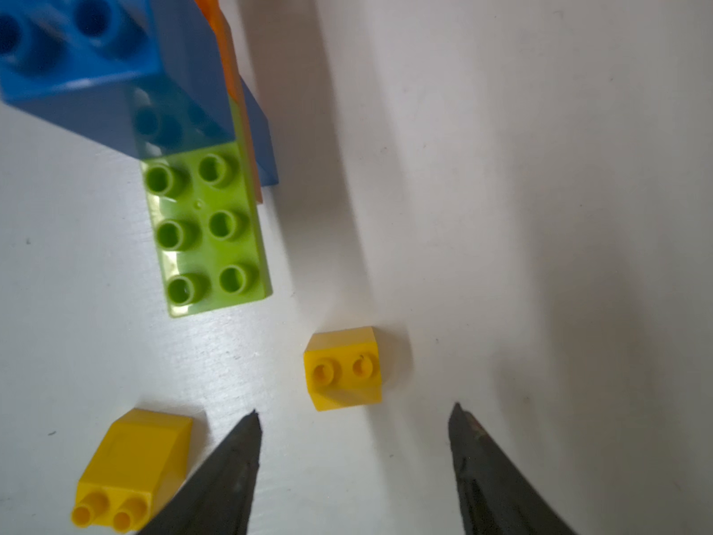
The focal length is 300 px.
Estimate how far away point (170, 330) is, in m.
0.153
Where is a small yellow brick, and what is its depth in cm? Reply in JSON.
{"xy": [345, 368], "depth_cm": 12.6}
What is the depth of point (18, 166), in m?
0.148
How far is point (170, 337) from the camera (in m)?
0.153
